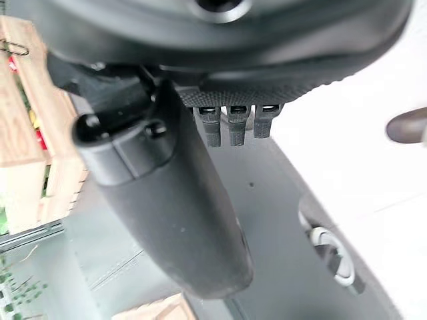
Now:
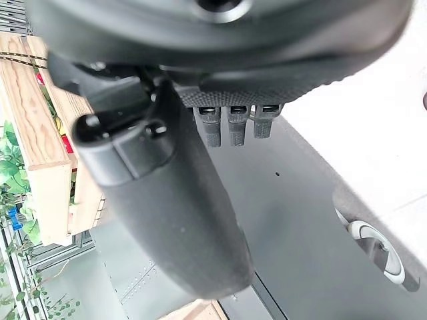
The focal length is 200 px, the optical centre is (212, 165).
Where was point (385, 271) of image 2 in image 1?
[336, 274]
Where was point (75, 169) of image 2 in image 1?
[49, 166]
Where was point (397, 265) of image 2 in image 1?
[349, 269]
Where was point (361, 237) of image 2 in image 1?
[319, 243]
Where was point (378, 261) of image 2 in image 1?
[332, 266]
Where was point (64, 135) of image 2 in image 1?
[37, 129]
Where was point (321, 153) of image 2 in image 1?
[294, 163]
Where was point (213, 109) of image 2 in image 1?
on the gripper
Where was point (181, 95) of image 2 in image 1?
on the gripper
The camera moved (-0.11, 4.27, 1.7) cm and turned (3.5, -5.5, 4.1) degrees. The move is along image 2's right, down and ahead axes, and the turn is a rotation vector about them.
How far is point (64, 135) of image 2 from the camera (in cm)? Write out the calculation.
Match in image 1: (37, 129)
Lens distortion: small
With the camera's turn undone = (37, 129) rotated by (-3.5, 5.5, -4.1) degrees = (68, 155)
Shift in y = 155 - 135 = 20 px
Pixels from centre = 155 - 165 = -10 px
Depth = (focal length · move down - pixels from centre · move ahead) / shift = (200 · 4.27 - (-10) · 1.7) / 20 = (854 - (-17)) / 20 = 871 / 20 = 43.5 cm
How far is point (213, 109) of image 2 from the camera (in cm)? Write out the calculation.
Match in image 1: it moves with the camera, so can't triangulate
Estimated depth ≈ 12.1 cm
